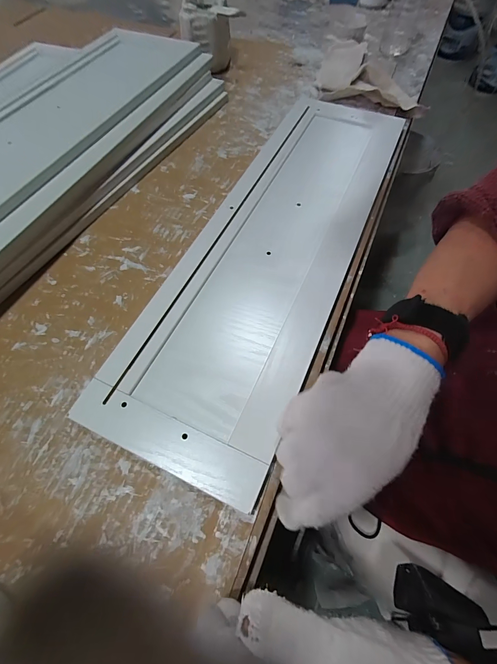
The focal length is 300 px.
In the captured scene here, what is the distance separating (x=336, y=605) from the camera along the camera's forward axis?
1.559 feet

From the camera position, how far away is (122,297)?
338 millimetres

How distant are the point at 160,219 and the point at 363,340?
1.039 ft

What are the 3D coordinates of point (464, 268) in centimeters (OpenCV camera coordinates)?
(15.9, -4.6, 22.1)

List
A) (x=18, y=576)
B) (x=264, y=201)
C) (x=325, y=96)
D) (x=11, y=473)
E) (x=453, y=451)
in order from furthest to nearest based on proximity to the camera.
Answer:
(x=325, y=96), (x=264, y=201), (x=453, y=451), (x=11, y=473), (x=18, y=576)

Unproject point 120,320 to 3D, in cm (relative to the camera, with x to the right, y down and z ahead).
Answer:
(-13.8, -1.3, 32.4)

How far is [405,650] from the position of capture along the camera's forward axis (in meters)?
0.17

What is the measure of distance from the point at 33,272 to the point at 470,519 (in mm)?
535

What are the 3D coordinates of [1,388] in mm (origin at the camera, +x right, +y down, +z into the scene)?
(-238, 55, 289)

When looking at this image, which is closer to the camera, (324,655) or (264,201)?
(324,655)

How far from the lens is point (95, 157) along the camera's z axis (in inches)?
15.60

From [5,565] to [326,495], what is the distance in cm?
24.4

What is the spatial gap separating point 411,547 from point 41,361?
46.9cm

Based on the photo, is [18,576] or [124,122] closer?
[18,576]

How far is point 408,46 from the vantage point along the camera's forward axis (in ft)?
2.02

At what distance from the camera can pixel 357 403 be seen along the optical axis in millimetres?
201

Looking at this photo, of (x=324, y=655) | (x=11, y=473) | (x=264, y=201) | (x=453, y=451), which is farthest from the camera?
(x=264, y=201)

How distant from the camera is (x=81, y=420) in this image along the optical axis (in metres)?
0.26

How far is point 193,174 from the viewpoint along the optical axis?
0.44m

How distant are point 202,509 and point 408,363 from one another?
193 millimetres

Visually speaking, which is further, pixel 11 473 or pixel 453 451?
pixel 453 451

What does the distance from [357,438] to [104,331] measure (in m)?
0.27

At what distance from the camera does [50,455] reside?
0.26 metres
